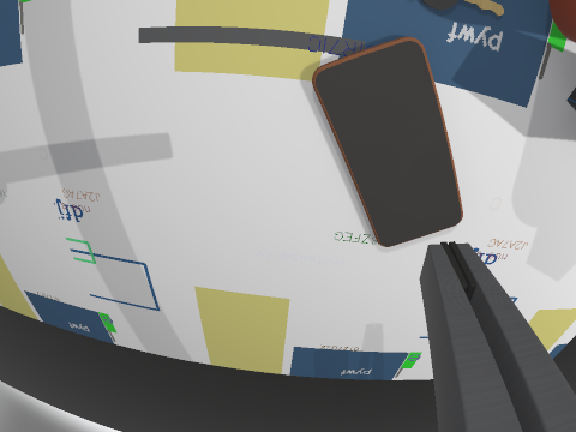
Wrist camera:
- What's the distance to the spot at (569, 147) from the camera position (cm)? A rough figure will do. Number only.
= 20
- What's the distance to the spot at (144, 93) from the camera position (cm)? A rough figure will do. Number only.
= 21
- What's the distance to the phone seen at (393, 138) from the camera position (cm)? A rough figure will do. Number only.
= 20
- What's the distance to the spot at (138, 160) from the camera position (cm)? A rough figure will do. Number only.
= 24
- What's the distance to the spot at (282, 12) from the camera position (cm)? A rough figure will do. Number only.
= 17
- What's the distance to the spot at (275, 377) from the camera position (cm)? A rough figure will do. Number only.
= 193
